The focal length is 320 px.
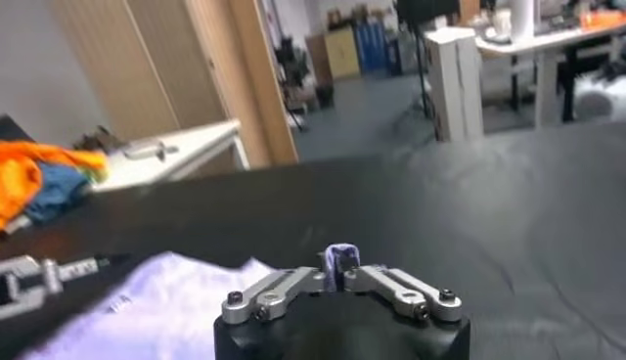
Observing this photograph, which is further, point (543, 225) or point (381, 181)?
point (381, 181)

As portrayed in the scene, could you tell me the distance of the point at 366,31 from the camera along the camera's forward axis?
17.483 feet

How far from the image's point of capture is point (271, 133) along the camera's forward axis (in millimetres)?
2399

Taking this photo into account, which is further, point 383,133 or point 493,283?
point 383,133

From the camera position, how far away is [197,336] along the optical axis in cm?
24.6

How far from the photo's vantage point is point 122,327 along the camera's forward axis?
278mm

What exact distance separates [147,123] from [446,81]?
208.2cm

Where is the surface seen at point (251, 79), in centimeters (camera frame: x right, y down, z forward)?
(-45.5, -75.8, 230.8)

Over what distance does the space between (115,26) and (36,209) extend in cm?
186.7

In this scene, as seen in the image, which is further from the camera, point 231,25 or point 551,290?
point 231,25

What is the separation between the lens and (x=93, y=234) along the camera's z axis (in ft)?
1.583

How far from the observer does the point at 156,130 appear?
234.6cm

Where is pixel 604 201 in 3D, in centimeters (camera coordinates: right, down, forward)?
(24.5, 1.3, 27.0)

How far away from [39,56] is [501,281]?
3999 millimetres

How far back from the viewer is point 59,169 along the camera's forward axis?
742 millimetres

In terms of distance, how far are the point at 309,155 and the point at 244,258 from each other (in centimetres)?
249.4

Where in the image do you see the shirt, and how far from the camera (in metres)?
(165, 292), 0.299 metres

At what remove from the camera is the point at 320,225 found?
347 mm
